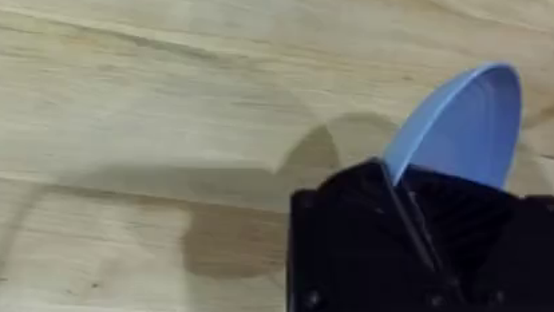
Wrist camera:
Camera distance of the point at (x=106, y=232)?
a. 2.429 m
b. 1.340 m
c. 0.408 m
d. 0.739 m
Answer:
c
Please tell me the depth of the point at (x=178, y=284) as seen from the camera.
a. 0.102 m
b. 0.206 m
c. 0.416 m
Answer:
c
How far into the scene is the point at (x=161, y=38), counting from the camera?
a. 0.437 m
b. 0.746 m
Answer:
a
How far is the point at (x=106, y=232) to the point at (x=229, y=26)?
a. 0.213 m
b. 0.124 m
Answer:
a
